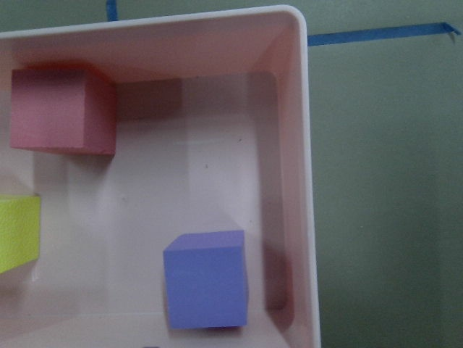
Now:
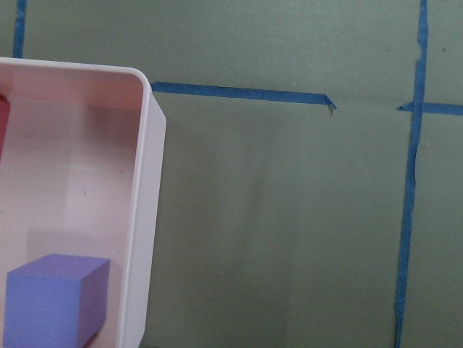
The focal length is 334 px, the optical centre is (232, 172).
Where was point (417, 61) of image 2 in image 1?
out of view
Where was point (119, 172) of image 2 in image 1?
[239, 140]
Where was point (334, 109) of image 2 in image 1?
[457, 35]
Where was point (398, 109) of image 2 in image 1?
out of view
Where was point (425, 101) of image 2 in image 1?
out of view
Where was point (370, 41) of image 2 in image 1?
out of view
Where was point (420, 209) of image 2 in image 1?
out of view
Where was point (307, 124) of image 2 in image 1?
[428, 57]
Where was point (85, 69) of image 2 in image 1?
[235, 16]
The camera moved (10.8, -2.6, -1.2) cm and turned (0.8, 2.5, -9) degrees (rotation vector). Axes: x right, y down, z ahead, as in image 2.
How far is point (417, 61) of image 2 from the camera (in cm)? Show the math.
Match in image 1: out of view, so can't triangulate
Depth ≈ 32.8 cm
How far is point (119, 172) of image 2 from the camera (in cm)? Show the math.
Match in image 1: (239, 140)
Lens distortion: small
Corrected for the turn = (239, 140) rotated by (-0.8, -2.5, 9) degrees = (229, 145)
Disparity in x = 229 − 119 = 110 px
Pixels from centre = 229 − 232 = -3 px
Depth = (focal length × move right − pixels from centre × move ahead) / disparity = (334 × 10.8 − (-3) × (-1.2)) / 110 = (3607.2 − 3.6) / 110 = 3603.6 / 110 = 32.8 cm
